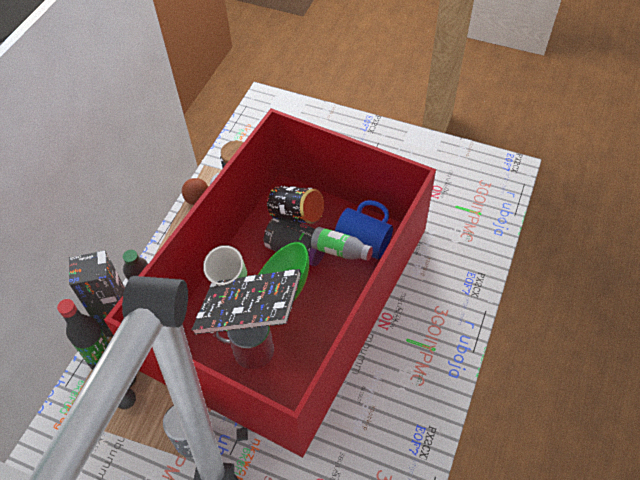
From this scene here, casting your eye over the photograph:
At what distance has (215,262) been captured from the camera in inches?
53.72

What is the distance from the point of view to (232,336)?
4.539 feet

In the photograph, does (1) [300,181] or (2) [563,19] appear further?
(2) [563,19]

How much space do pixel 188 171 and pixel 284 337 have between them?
3.448 feet

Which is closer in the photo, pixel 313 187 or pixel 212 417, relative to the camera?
pixel 212 417

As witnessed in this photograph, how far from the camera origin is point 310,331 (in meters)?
1.444

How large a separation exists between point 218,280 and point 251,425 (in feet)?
0.957

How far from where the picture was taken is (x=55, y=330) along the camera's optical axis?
1.847m

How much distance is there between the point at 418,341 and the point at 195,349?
1.547 ft

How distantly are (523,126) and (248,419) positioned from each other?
2.057 meters

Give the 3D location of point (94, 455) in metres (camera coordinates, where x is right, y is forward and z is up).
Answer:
(-0.438, 1.312, -0.418)

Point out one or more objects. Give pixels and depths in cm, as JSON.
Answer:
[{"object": "can", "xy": [295, 204], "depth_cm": 141.8}]

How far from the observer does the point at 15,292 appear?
1.635 meters

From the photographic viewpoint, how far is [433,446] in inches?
51.38

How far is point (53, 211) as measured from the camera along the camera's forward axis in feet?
5.509

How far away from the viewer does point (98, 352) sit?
1345 mm

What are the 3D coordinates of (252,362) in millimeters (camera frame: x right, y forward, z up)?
(-137, 1371, -248)

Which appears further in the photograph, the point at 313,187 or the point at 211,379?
the point at 313,187
